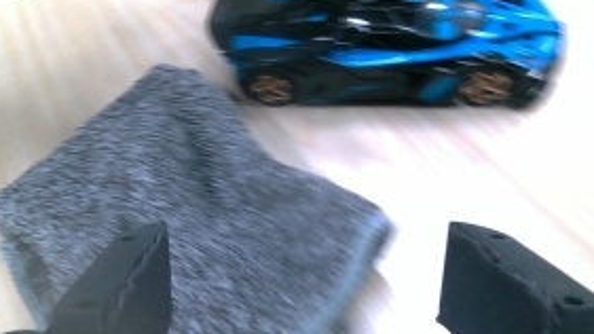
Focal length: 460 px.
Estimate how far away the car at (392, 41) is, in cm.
19.1
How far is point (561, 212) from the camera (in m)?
0.166
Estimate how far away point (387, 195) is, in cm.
18.2
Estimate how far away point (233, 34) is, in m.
0.205
